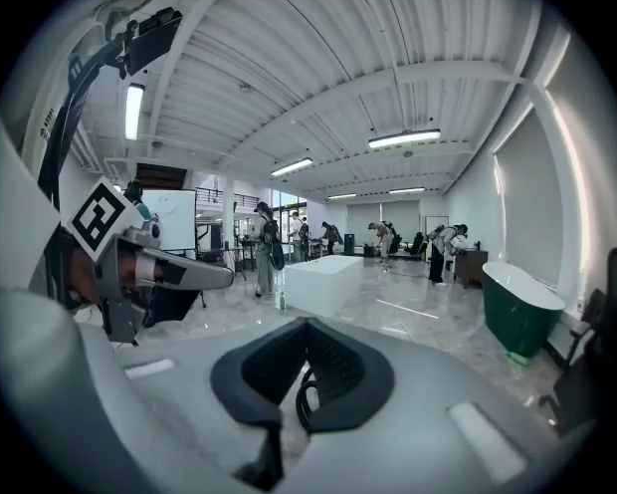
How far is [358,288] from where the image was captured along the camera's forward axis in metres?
2.689

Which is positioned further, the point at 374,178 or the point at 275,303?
the point at 374,178

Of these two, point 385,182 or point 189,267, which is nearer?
point 189,267

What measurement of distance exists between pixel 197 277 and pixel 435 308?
8.567 ft

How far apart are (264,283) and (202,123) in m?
2.946

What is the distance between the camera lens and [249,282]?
3.112m

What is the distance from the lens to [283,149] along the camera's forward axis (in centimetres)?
290.7

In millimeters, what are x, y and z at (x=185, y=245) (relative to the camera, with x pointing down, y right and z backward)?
(-10, -1802, -1833)

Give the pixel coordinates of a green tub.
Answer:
[521, 309]

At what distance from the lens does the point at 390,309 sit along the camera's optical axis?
1850 millimetres

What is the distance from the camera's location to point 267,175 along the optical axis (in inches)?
167.56

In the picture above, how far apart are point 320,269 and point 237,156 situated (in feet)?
9.507

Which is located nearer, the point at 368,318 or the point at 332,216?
the point at 368,318

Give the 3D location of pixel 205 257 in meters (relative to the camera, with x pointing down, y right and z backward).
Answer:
(0.283, -2.645, -3.401)

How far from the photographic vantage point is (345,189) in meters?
4.971

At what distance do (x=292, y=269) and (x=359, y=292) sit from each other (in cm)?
136.8

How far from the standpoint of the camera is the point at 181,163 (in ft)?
7.982

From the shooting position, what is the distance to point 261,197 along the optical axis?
206.03 inches
